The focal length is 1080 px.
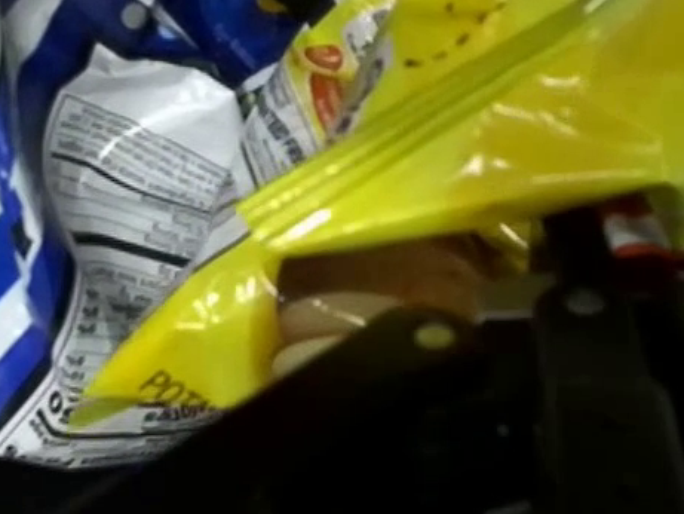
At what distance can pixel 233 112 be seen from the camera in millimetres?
221

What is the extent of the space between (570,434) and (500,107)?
0.05 m

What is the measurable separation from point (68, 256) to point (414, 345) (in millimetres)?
115

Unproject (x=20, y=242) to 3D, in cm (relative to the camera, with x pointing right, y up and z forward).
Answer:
(-6.2, 0.3, 21.2)

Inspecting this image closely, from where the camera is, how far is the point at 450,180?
5.34 inches

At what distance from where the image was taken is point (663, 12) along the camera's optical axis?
0.13m

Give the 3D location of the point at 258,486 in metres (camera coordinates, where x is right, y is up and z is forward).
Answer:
(-0.007, -0.020, 0.099)

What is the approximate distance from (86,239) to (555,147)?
0.389 feet

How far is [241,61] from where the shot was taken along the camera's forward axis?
0.747 feet

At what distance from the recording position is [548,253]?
5.53 inches

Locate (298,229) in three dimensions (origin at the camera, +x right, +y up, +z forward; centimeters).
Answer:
(-0.5, 0.4, 13.9)

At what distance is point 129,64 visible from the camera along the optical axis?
0.22m

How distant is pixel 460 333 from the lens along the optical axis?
12.1cm

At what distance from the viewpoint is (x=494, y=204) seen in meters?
0.14

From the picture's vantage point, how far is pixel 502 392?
0.385 ft
